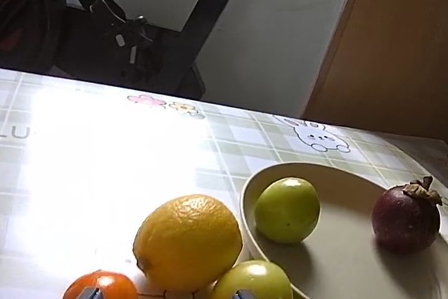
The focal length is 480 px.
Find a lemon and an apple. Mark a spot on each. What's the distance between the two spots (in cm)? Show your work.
Lemon: pixel (187, 241), depth ~ 25.2 cm
Apple: pixel (264, 278), depth ~ 24.5 cm
Offset in the image plane ~ 4.5 cm
Depth offset = 25.2 - 24.5 = 0.7 cm
Distance = sqrt(offset in the image plane**2 + depth offset**2) = sqrt(4.5**2 + 0.7**2) = 4.6 cm
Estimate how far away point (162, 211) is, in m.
0.264
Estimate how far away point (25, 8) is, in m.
1.127
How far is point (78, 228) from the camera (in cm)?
30.6
